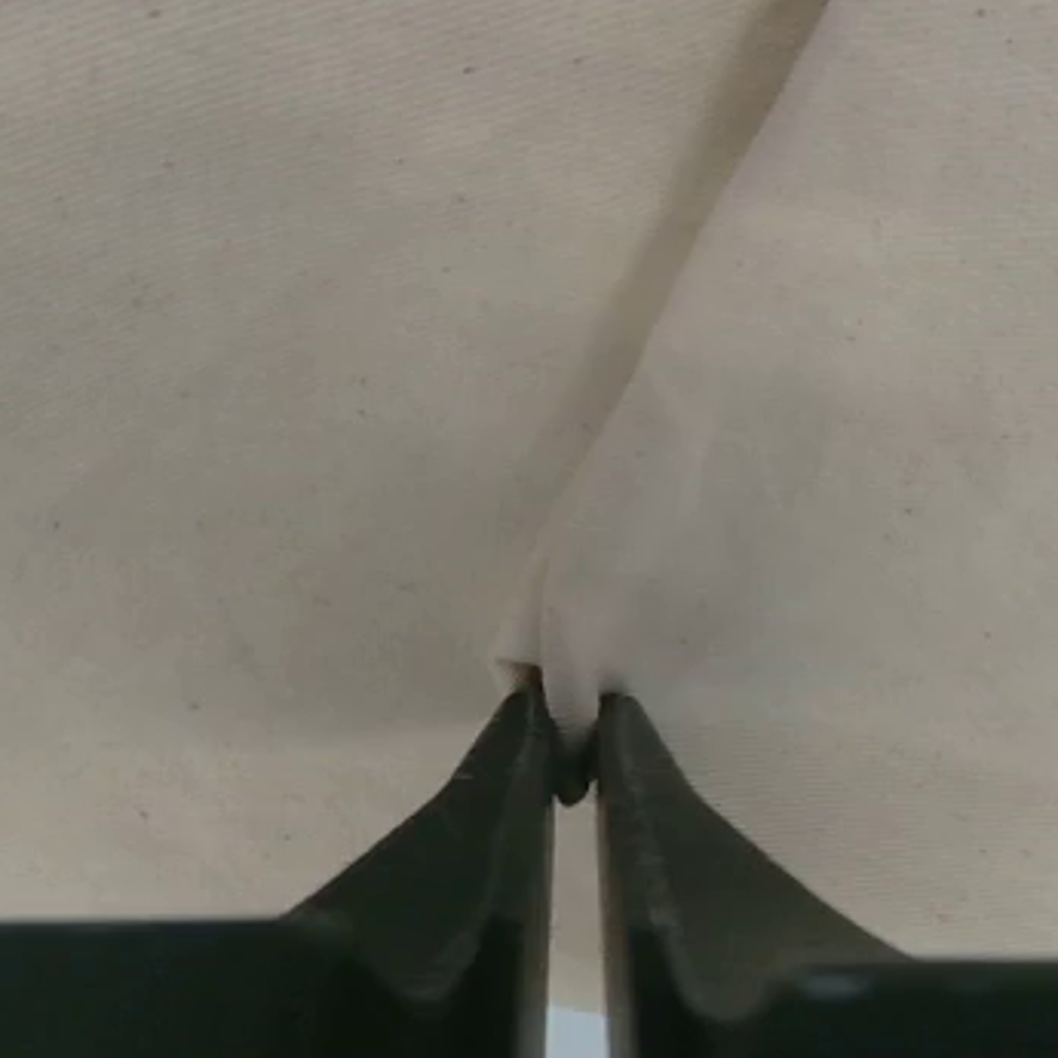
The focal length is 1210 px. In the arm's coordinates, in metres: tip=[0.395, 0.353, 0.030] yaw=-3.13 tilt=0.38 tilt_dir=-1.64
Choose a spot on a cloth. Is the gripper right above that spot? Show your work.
Cloth: at (142, 253)
Where the gripper would land: (574, 707)
Error right in the picture ≈ -0.043 m
Error up in the picture ≈ 0.058 m
Picture right, in the arm's axes = (cos(yaw), sin(yaw)) = (cos(-3.13), sin(-3.13)) = (-1.000, -0.012)
Picture up, in the arm's axes = (-sin(yaw), cos(yaw)) = (0.012, -1.000)
Move = error right × picture right + error up × picture up = -0.043 × (-1.000, -0.012) + 0.058 × (0.012, -1.000) = (0.044, -0.057) m
New position = tip + move = (0.395, 0.353) + (0.044, -0.057) = (0.439, 0.296) m
Length of the move = √(0.044² + (-0.057)²) = 0.072 m
Lined up (within 0.02 m)? 0.072 ≥ 0.02, so no
